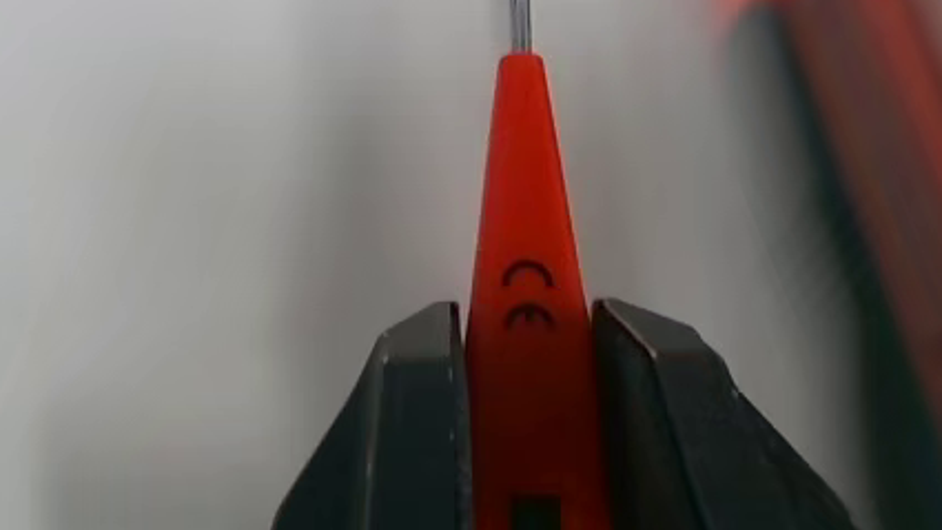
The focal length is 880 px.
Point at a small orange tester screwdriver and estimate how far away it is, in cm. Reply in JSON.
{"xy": [524, 196], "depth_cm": 10.0}
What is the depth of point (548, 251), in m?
0.096
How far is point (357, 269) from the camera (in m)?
0.118
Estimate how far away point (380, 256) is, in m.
0.118
